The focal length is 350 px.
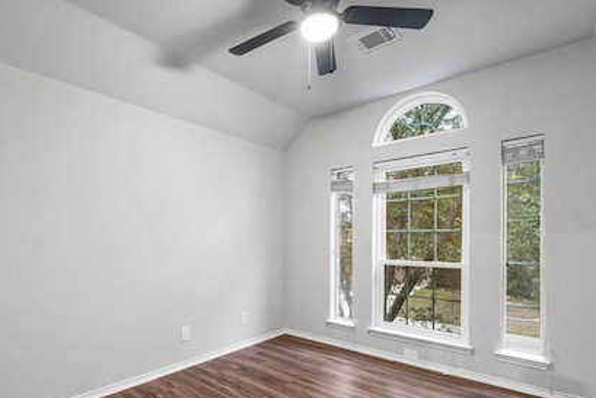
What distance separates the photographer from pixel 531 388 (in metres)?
2.88

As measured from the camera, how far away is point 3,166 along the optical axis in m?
2.14

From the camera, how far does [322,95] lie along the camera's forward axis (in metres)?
3.77

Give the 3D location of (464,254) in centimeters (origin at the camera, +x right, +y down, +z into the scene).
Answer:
(149, 55, 339)

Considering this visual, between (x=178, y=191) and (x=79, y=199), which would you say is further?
(x=178, y=191)

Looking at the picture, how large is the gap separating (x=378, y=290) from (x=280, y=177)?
186 centimetres

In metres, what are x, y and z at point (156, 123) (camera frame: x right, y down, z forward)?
(-1.33, -0.68, 3.14)

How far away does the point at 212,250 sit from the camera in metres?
3.55

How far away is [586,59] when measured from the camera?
118 inches

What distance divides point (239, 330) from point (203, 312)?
60cm

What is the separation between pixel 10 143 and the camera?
86.1 inches

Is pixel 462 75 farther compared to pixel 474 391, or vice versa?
pixel 462 75

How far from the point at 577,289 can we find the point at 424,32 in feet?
7.27

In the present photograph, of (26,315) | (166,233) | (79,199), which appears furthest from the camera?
(166,233)

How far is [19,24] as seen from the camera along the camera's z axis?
2105mm

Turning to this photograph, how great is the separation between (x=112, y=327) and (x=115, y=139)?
1579 mm

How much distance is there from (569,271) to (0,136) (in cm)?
422

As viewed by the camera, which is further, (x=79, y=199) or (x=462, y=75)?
(x=462, y=75)

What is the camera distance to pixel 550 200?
3000 mm

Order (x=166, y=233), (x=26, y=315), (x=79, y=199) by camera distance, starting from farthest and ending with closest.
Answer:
(x=166, y=233), (x=79, y=199), (x=26, y=315)

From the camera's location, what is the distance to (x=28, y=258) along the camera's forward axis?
2182 millimetres

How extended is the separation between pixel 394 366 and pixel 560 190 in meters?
2.03

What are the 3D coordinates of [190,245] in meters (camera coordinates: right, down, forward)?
(-1.11, 0.49, 3.32)
